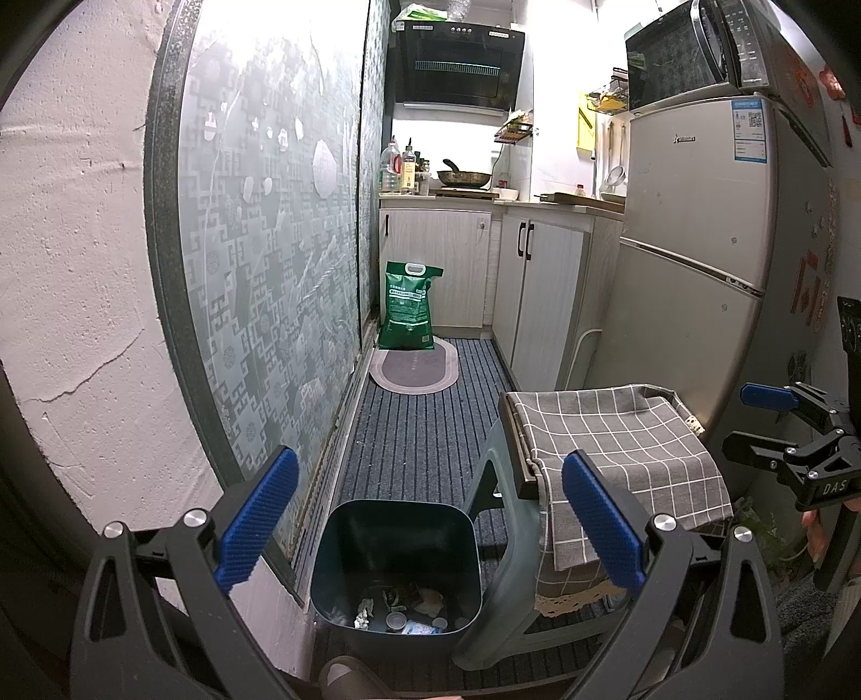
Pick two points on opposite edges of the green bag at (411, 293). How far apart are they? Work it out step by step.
Actual span ≈ 42.4 cm
Edge pixels: (406, 349), (415, 263)
Span in the image = √((415 − 406)² + (349 − 263)²) = 86 px
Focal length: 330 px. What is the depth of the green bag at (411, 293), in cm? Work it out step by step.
Distance = focal length × actual span ÷ span in the image = 330 × 42.4 ÷ 86 = 162.7 cm
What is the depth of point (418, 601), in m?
0.534
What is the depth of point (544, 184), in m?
1.381
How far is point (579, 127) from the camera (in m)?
1.237
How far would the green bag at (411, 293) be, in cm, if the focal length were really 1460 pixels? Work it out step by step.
Distance = focal length × actual span ÷ span in the image = 1460 × 42.4 ÷ 86 = 719.8 cm
